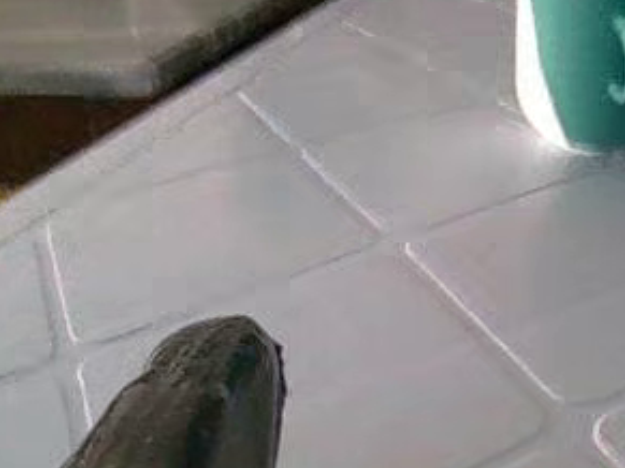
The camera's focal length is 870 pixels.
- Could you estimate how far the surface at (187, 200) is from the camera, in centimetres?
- 35.5 centimetres
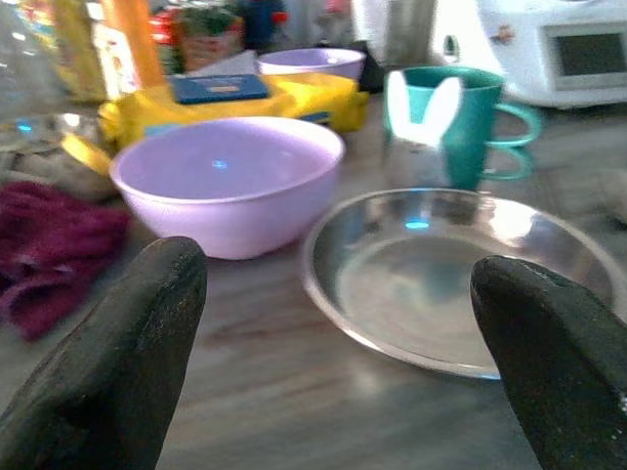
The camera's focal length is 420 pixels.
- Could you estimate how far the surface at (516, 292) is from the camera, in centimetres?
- 8.2 centimetres
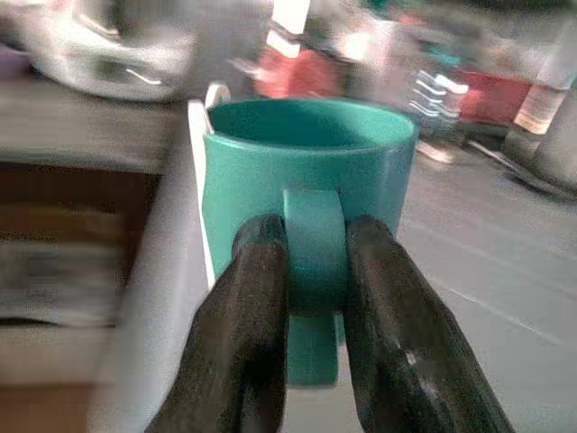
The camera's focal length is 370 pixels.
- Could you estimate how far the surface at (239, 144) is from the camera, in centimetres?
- 9.6 centimetres
